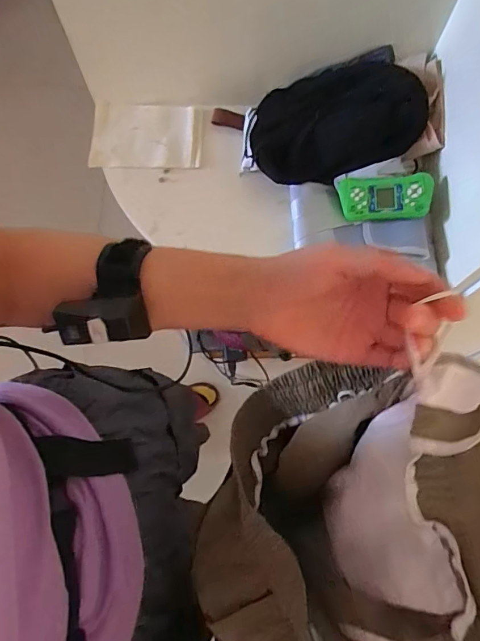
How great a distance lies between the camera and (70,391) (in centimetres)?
46.8

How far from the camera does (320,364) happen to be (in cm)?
43.4

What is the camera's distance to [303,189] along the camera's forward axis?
2.466 feet

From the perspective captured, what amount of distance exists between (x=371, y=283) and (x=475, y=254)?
0.479m

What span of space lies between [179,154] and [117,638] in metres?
0.721

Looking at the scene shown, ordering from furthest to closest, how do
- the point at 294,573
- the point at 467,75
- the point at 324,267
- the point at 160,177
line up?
the point at 160,177 → the point at 467,75 → the point at 294,573 → the point at 324,267

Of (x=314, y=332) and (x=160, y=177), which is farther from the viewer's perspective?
(x=160, y=177)

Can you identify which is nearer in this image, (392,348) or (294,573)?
(392,348)

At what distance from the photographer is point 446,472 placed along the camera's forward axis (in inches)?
10.89

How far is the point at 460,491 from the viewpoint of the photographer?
0.892ft

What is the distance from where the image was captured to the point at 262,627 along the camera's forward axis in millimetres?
370

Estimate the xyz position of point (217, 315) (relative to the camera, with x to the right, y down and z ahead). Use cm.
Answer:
(-1.7, -0.4, 34.1)

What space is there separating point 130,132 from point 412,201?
0.517 m

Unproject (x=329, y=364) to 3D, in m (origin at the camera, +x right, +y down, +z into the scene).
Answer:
(0.086, 0.041, 0.434)

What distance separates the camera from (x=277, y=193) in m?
0.762

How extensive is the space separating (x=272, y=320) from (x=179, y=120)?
636mm

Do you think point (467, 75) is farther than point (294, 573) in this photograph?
Yes

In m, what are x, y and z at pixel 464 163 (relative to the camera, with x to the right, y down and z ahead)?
(0.351, -0.245, 0.693)

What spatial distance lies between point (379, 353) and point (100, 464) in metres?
0.261

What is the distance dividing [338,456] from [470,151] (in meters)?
0.554

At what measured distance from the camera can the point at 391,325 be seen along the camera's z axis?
1.045 ft

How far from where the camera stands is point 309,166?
0.739 m

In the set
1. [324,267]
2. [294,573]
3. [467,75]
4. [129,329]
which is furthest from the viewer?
[467,75]
